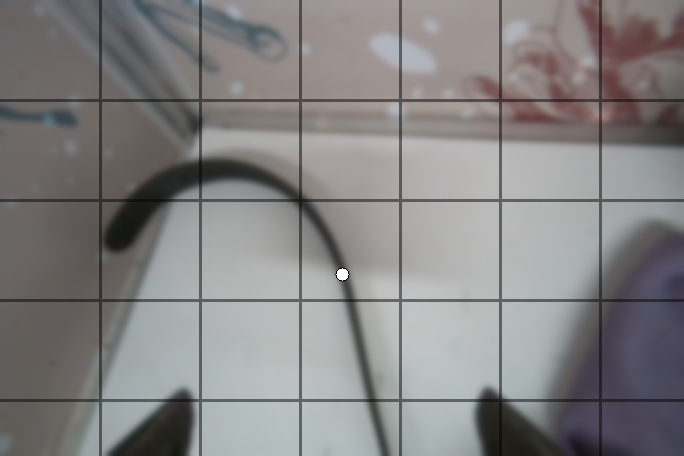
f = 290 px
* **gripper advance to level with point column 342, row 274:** 0.143 meters
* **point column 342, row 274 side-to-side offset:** 0.008 meters right
